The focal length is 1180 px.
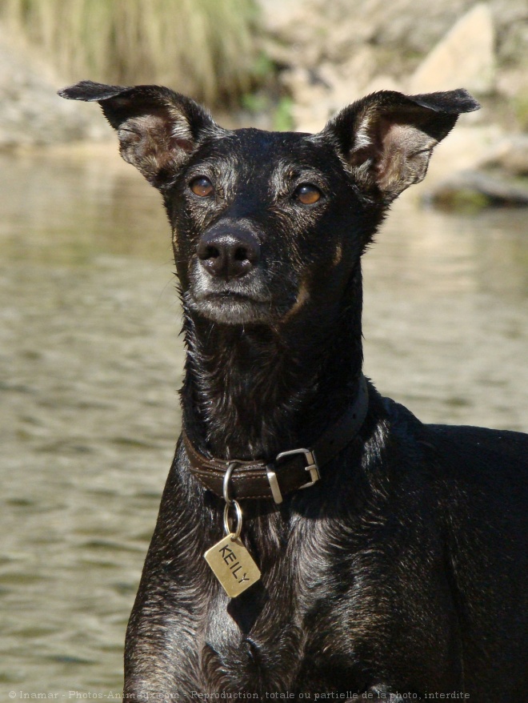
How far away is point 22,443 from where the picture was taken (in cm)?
643

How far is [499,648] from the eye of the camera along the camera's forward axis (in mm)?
3678

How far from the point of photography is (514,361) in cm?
878

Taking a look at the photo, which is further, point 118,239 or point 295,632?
point 118,239

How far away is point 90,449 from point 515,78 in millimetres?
19834

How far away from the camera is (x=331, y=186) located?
12.8ft

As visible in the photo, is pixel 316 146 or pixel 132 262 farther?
pixel 132 262

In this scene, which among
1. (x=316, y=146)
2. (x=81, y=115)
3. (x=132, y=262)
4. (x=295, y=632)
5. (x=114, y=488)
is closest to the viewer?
(x=295, y=632)

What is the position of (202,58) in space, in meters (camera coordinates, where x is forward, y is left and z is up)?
(23.48, 1.24, 5.83)

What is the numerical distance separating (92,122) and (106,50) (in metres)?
2.36

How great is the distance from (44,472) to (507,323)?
523 cm

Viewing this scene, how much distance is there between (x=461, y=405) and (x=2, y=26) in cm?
1745

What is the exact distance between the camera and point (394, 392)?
7.66m

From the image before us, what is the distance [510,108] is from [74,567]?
19289 mm

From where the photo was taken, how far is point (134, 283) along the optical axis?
35.8 ft

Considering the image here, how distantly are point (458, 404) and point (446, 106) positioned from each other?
4150 millimetres

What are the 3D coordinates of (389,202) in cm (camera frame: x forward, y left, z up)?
(407, -43, 51)

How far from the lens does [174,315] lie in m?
9.88

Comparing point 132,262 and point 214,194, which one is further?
point 132,262

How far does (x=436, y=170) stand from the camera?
19.5m

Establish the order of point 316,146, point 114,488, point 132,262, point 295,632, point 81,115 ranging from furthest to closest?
point 81,115, point 132,262, point 114,488, point 316,146, point 295,632

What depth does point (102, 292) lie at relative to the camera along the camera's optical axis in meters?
10.4

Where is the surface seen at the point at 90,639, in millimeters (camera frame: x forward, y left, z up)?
(4449, 657, -1087)
